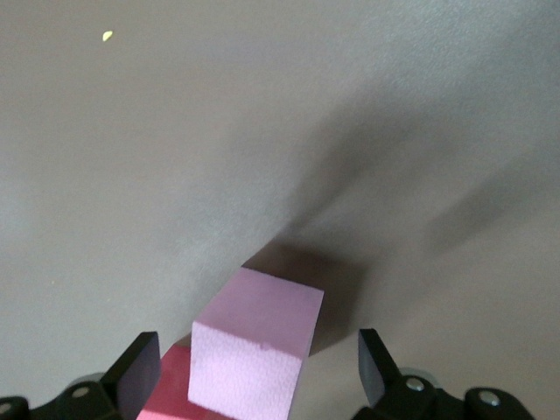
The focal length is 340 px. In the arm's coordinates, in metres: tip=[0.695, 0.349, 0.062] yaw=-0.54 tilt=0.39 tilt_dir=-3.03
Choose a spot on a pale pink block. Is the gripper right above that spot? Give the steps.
Pale pink block: pixel (254, 330)
Where the gripper would land: (294, 270)
Offset right in the image ~ -0.007 m
Offset up in the image ~ -0.008 m
Image right, in the arm's axes = (cos(yaw), sin(yaw)) = (cos(-0.54), sin(-0.54)) = (0.858, -0.514)
Image up, in the arm's axes = (-sin(yaw), cos(yaw)) = (0.514, 0.858)
Move = offset right * image right + offset up * image up = -0.007 * (0.858, -0.514) + (-0.008) * (0.514, 0.858) = (-0.010, -0.003) m
New position = tip + move = (0.695, 0.349) + (-0.010, -0.003) = (0.685, 0.346) m
Distance to move = sqrt((-0.010)**2 + (-0.003)**2) = 0.010 m
Lined up (within 0.02 m)? 0.010 < 0.02, so yes
